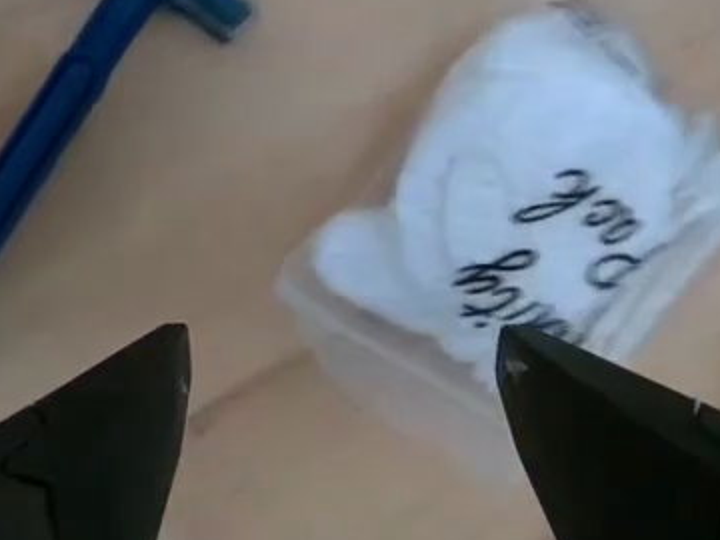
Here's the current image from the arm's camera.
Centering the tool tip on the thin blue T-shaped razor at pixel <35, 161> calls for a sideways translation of six centimetres to the left.
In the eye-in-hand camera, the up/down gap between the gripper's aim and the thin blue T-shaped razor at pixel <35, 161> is three centimetres up.
